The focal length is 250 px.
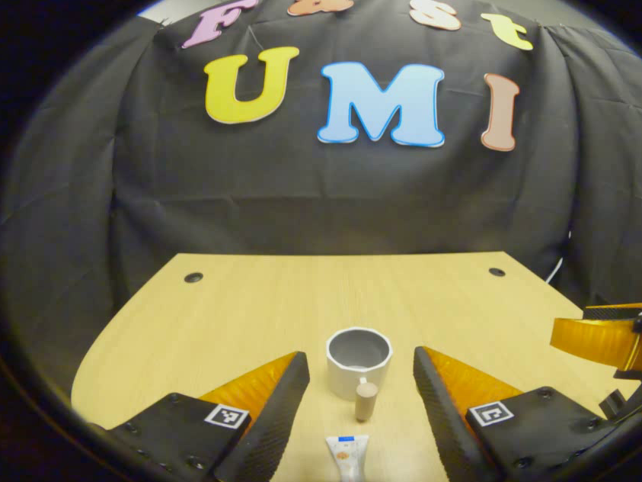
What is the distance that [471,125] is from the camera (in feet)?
1.782

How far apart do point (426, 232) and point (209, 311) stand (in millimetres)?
640

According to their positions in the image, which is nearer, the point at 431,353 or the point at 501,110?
the point at 431,353

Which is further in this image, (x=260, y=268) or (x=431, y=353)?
(x=260, y=268)

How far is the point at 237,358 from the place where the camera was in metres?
0.348

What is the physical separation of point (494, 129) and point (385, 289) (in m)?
0.635

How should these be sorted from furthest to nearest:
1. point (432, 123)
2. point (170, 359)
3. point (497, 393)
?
point (432, 123)
point (170, 359)
point (497, 393)

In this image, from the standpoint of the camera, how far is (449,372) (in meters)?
0.086

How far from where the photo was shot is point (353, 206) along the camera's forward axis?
681 mm

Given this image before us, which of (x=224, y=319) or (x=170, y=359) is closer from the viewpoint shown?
(x=170, y=359)

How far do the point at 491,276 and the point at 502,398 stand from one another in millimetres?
664

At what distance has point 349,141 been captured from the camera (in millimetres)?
605

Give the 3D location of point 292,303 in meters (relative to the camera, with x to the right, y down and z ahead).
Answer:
(-0.064, 0.148, 0.495)

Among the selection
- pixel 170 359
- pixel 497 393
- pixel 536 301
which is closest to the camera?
pixel 497 393

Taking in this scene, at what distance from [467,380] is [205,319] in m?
0.483

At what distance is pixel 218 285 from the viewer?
55.8cm

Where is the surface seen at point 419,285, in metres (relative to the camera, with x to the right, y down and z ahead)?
(0.237, 0.124, 0.549)

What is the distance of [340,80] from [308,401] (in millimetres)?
786

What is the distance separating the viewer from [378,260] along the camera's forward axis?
0.691m

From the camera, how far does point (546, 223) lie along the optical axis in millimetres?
557

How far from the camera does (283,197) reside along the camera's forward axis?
2.248ft

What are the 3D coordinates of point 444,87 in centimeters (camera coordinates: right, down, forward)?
(32.8, -51.0, 50.1)

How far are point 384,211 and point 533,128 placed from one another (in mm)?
637
